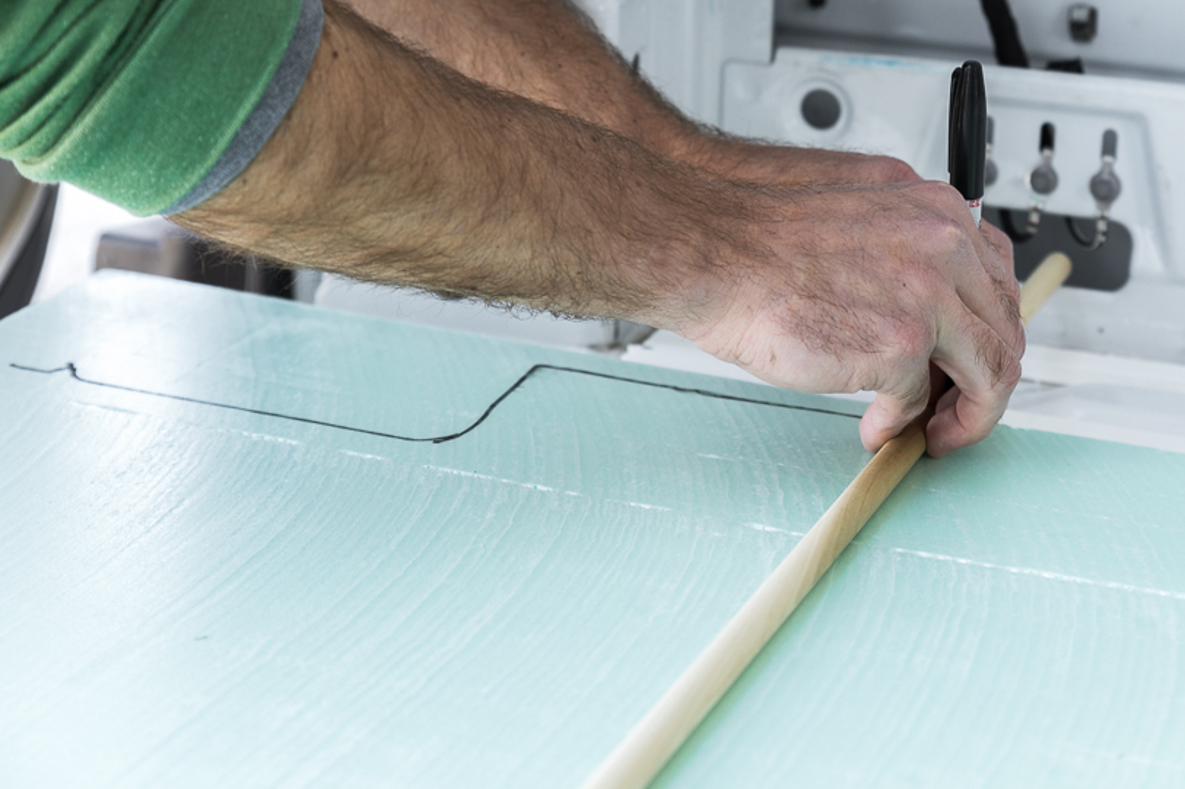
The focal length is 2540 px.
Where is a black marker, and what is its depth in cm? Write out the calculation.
Pixel: (968, 136)
Endpoints: (966, 60), (974, 222)
Apparent size = sqrt((974 - 966)^2 + (222 - 60)^2) = 162 px
True size ≈ 6.9 cm
Distance = focal length * true size / apparent size = 2540 * 6.9 / 162 = 108.2 cm
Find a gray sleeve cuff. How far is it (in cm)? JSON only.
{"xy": [266, 104], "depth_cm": 91.1}
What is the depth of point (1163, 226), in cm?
137.1
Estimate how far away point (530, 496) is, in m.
1.02
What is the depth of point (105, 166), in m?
0.89
